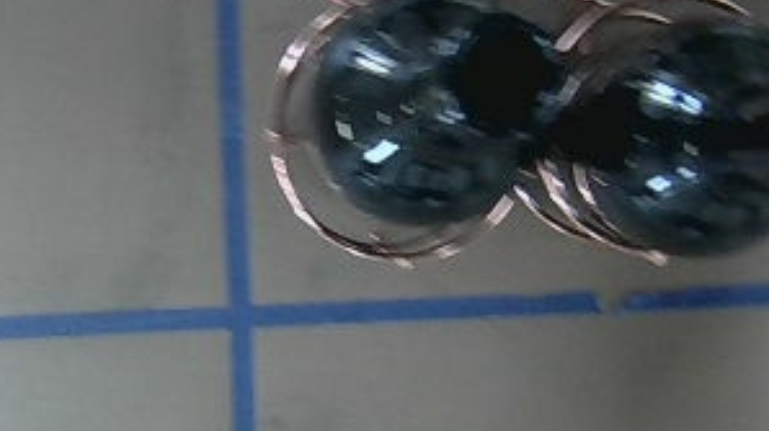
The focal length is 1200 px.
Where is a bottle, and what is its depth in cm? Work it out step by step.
Position in the image: (437, 86)
Edges: (367, 213), (486, 1)
Size in the image = √((486 - 367)² + (213 - 1)²) = 243 px
Physical size ≈ 6.8 cm
Depth = focal length × physical size / size in the image = 1200 × 6.8 / 243 = 33.6 cm
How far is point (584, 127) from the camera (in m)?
0.35
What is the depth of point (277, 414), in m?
0.52
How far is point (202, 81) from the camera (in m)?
0.49
